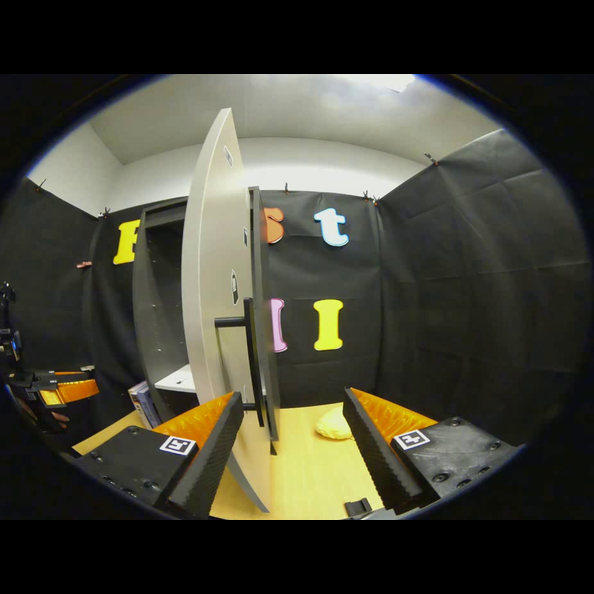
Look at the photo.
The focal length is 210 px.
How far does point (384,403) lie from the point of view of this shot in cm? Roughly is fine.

11cm

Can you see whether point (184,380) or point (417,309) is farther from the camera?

point (417,309)

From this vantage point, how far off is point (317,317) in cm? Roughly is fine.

101cm

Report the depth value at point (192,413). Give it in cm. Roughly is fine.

10cm

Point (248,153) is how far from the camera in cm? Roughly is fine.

108cm

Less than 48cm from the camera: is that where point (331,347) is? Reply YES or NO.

NO

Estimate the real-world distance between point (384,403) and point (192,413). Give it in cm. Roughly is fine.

12cm

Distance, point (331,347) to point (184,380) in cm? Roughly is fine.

73cm

